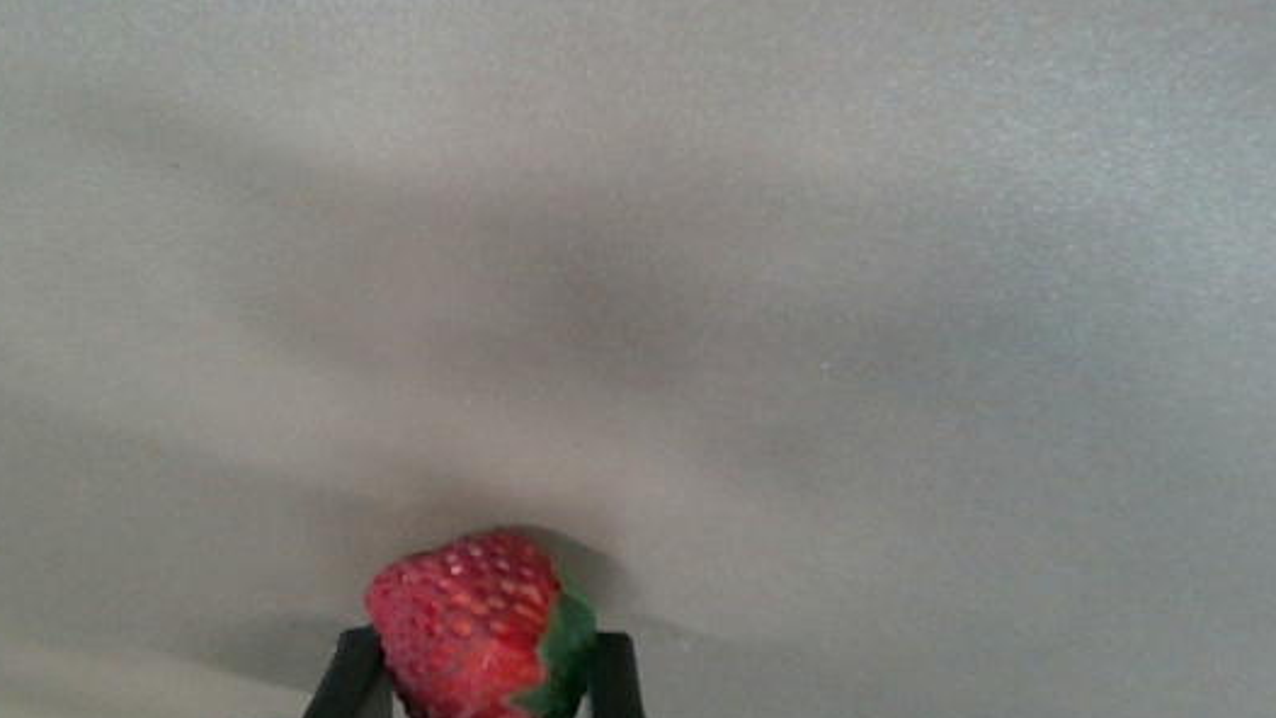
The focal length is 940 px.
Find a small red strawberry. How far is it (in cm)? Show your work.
Location: (476, 644)
Edges: (393, 679), (592, 610)
Apparent span = sqrt((592 - 393)^2 + (679 - 610)^2) = 211 px
True span ≈ 3.2 cm
Depth = focal length * true span / apparent span = 940 * 3.2 / 211 = 14.3 cm
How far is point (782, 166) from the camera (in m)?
0.142
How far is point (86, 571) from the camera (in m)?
0.161
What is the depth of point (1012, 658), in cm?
16.9
